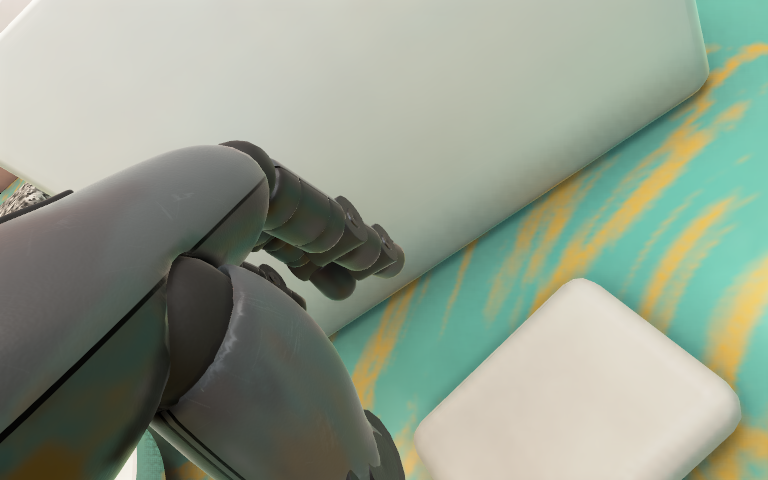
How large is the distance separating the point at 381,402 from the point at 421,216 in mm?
110

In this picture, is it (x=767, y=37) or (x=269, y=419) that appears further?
(x=767, y=37)

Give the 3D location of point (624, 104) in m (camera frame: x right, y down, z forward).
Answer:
(0.130, -0.073, 0.293)

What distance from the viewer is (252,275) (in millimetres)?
93

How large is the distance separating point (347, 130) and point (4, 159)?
0.477 ft

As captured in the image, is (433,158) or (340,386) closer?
(340,386)

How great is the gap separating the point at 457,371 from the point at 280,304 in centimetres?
22.4

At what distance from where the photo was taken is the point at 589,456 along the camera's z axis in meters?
0.21

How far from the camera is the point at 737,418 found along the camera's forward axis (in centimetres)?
20.3

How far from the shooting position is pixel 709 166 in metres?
0.28

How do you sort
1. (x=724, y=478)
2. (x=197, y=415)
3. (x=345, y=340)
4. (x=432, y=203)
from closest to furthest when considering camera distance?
1. (x=197, y=415)
2. (x=724, y=478)
3. (x=432, y=203)
4. (x=345, y=340)

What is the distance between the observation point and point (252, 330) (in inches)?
3.35

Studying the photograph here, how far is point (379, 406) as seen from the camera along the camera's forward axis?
0.32 metres

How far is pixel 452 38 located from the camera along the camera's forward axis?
0.792ft

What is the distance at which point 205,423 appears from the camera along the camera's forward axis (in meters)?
0.08

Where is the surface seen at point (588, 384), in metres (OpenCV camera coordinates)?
(0.085, 0.060, 0.227)

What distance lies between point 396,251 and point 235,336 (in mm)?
123

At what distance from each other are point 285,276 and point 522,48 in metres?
0.17

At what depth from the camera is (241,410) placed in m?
0.08

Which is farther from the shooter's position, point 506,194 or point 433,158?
point 506,194

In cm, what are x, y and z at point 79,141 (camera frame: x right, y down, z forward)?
(-12.8, -4.1, 22.9)

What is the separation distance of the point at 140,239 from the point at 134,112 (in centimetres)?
17.0

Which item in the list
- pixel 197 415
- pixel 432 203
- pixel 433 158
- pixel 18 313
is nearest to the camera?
pixel 18 313
